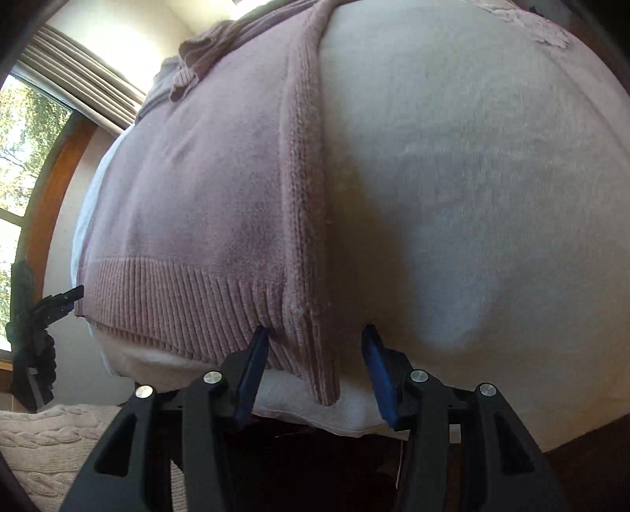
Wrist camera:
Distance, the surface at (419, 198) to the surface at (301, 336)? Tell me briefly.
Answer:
The distance is about 7.1 centimetres.
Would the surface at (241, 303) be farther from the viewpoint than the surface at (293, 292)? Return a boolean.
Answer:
true
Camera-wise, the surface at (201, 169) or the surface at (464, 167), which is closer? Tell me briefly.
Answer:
The nearer one is the surface at (464, 167).
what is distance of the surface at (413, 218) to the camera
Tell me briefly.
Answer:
It's 8.0 centimetres away.
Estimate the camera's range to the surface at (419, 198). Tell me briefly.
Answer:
Estimated at 7.7 centimetres.
